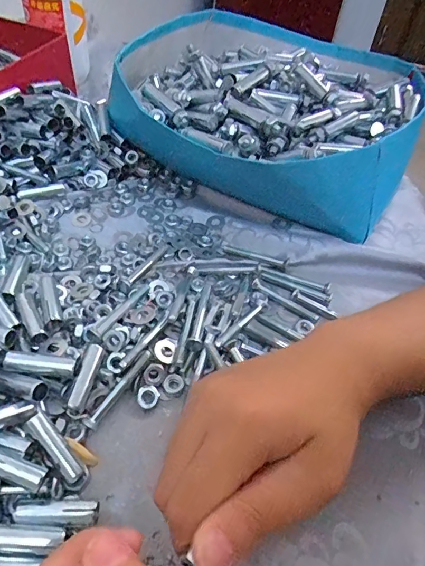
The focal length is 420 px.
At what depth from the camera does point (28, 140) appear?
14.10 inches

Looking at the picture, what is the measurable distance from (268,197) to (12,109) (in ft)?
0.79

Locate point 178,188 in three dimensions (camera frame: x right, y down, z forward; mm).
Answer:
(-32, -90, 391)

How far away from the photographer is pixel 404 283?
345 millimetres

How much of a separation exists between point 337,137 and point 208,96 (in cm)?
11.3

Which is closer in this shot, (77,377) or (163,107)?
(77,377)

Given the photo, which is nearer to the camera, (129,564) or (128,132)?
(129,564)

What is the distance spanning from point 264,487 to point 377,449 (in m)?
0.12

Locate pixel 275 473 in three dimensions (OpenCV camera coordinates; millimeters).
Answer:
(24, 72, 162)

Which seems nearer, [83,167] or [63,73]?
[83,167]

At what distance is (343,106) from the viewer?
1.232 feet

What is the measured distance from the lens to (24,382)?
0.761ft

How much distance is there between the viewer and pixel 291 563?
0.21m

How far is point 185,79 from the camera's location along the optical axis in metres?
0.37

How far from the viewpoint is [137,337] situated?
27.3 centimetres

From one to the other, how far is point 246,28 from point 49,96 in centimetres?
25.1

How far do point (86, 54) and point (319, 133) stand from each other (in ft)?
1.14

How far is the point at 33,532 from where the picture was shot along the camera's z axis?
197 mm

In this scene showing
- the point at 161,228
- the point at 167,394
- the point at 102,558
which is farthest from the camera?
the point at 161,228

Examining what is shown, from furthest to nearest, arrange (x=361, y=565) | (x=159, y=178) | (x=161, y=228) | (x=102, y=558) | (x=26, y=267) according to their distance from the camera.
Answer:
(x=159, y=178)
(x=161, y=228)
(x=26, y=267)
(x=361, y=565)
(x=102, y=558)

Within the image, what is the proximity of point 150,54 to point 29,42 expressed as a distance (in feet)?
0.44

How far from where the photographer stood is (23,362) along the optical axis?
240 millimetres

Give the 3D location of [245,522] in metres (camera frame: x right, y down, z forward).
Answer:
(0.012, 0.086, 0.154)
